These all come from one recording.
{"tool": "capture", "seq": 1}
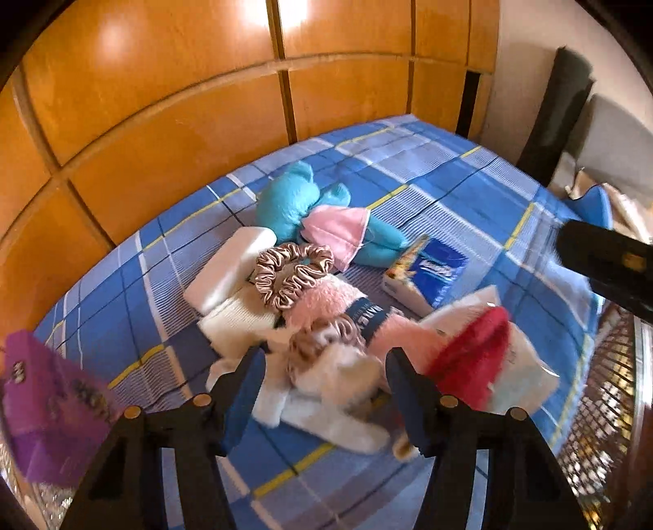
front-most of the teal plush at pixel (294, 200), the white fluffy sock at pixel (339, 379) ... The white fluffy sock
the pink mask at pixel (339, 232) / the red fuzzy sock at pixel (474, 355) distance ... 15.0cm
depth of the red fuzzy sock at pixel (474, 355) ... 12.2cm
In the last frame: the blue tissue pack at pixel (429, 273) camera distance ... 19.6cm
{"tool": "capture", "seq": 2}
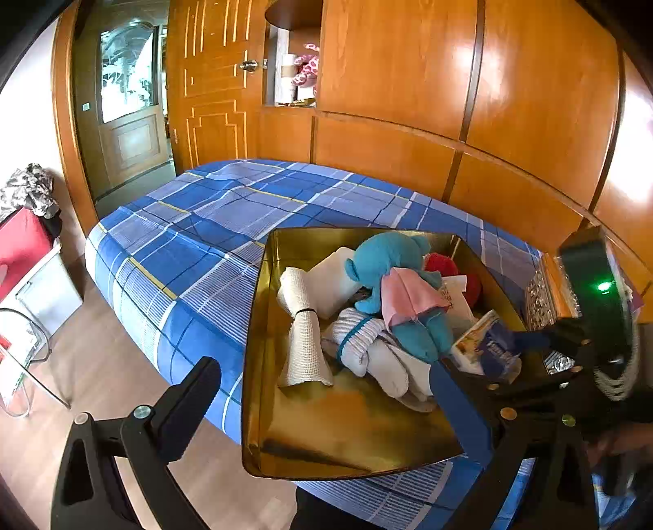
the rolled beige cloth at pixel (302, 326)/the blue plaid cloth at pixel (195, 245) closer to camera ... The rolled beige cloth
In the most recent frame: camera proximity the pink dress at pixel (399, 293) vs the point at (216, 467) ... The pink dress at pixel (399, 293)
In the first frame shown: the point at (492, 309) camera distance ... 12.6cm
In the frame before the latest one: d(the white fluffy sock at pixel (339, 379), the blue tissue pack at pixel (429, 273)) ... 12.6cm
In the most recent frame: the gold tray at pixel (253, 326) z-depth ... 20.5cm
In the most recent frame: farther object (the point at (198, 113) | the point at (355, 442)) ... The point at (198, 113)
